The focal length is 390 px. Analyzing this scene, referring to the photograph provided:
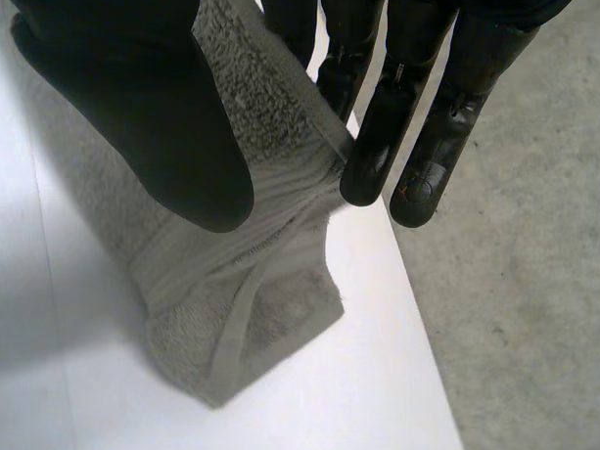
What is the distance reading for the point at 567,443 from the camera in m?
0.526

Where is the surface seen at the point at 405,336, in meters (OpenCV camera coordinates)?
(0.154, 0.162, 0.564)

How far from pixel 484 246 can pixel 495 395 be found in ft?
0.730

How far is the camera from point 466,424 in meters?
0.597

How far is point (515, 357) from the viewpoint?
1.838 feet

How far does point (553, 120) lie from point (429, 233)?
0.762 ft

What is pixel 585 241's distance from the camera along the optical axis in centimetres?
51.4

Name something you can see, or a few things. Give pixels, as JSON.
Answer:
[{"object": "towel", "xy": [238, 313]}]

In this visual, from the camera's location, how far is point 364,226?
1.868 ft

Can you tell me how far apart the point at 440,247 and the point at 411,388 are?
22.1 cm

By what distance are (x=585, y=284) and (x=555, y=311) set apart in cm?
5.3

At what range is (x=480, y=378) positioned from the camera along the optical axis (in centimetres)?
58.6

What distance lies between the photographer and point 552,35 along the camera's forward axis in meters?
0.534

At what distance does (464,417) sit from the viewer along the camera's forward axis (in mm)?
598

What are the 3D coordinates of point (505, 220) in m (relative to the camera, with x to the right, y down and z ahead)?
(0.301, -0.006, 0.567)
